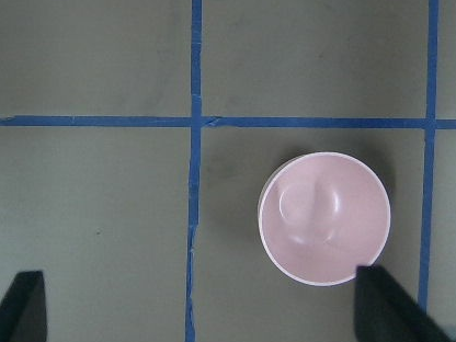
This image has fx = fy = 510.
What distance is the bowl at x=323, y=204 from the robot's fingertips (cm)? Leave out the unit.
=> 37.3
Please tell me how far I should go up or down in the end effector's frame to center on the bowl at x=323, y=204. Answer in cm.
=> down 8.2
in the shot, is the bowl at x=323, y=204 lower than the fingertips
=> no
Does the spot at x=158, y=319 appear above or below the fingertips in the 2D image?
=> below
